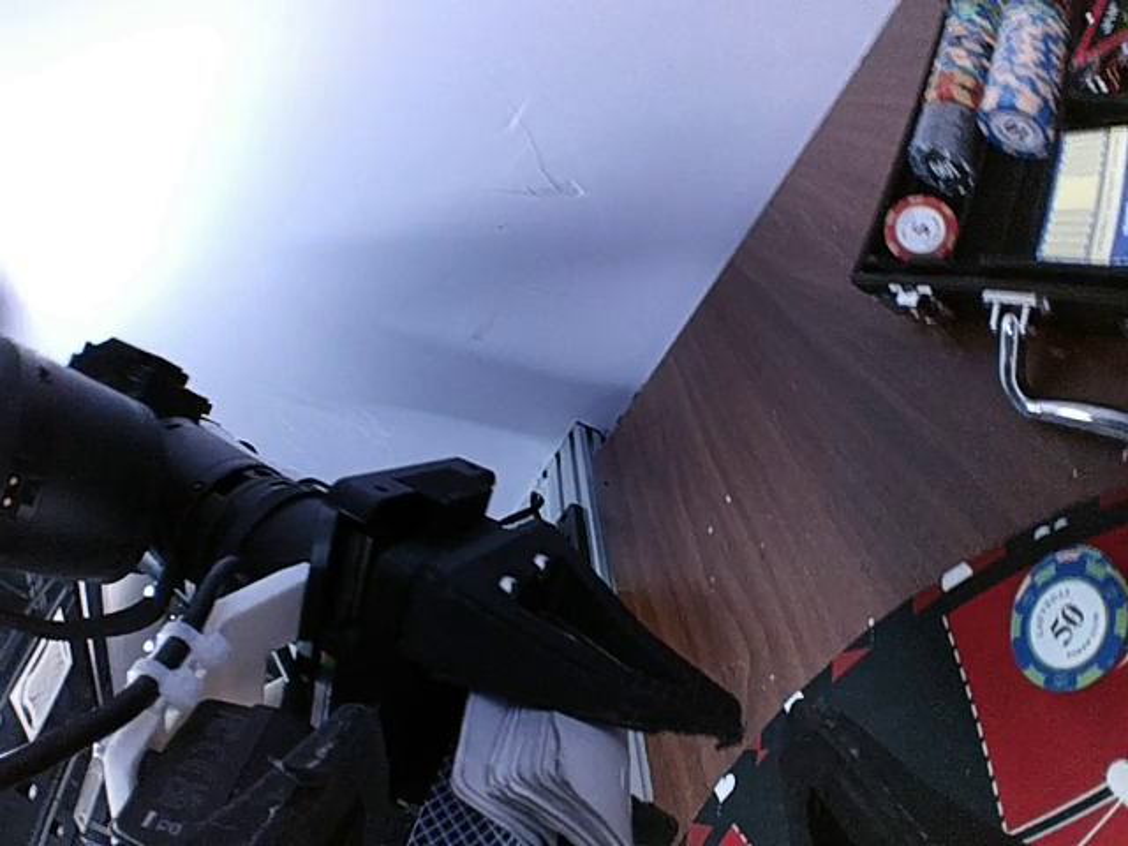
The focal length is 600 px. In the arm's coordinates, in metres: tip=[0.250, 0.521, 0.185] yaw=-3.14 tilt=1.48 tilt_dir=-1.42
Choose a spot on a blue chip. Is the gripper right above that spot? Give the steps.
Blue chip: pixel (1070, 600)
Going straight down, the gripper lands at: (1002, 783)
Error right in the picture ≈ 0.055 m
Error up in the picture ≈ 0.031 m
Picture right, in the arm's axes = (cos(yaw), sin(yaw)) = (cos(-3.14), sin(-3.14)) = (-1.000, -0.002)
Picture up, in the arm's axes = (-sin(yaw), cos(yaw)) = (0.002, -1.000)
Move = error right * picture right + error up * picture up = 0.055 * (-1.000, -0.002) + 0.031 * (0.002, -1.000) = (-0.055, -0.031) m
New position = tip + move = (0.250, 0.521) + (-0.055, -0.031) = (0.195, 0.490) m
Distance to move = sqrt((-0.055)^2 + (-0.031)^2) = 0.063 m
Lined up (within 0.02 m)? 0.063 >= 0.02, so no
